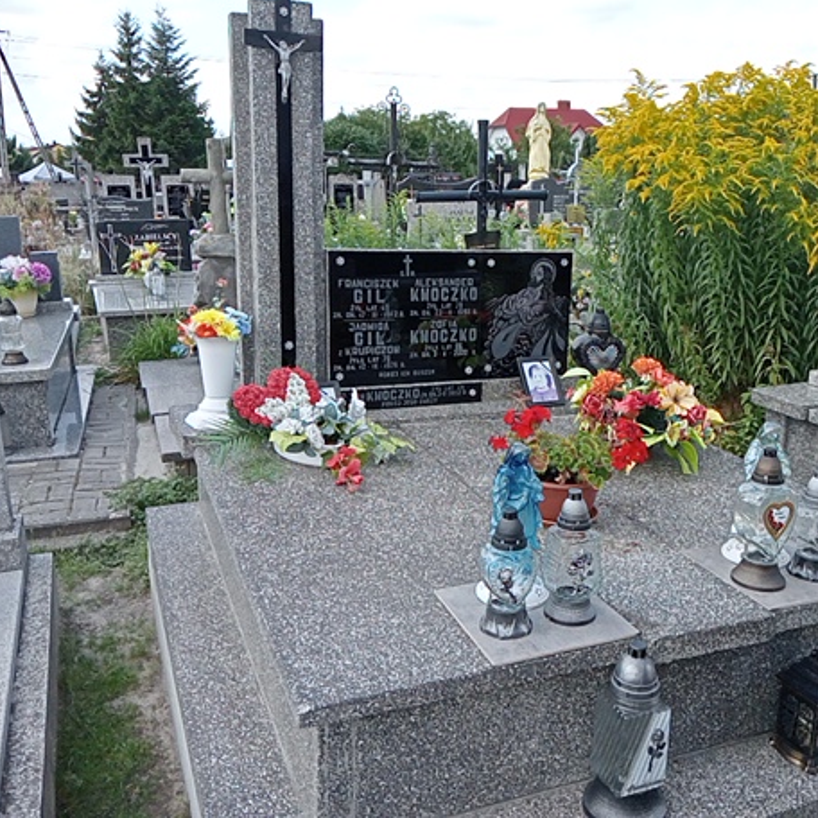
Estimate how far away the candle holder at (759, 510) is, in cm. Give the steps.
Opposite edges: (773, 447), (754, 591)
Actual size ≈ 34.2 cm
Size in pixels = √((773 − 754)² + (591 − 447)²) = 145 px
Focal length ≈ 930 px
Distance = focal length × actual size ÷ size in pixels = 930 × 34.2 ÷ 145 = 219.4 cm
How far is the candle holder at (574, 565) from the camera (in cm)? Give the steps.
Opposite edges: (570, 488), (570, 626)
Actual size ≈ 29.5 cm
Size in pixels = 626 − 488 = 138 px
Distance = focal length × actual size ÷ size in pixels = 930 × 29.5 ÷ 138 = 198.8 cm
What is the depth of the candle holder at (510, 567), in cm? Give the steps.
Opposite edges: (508, 511), (506, 640)
Actual size ≈ 27.2 cm
Size in pixels = √((508 − 506)² + (640 − 511)²) = 129 px
Distance = focal length × actual size ÷ size in pixels = 930 × 27.2 ÷ 129 = 196.1 cm
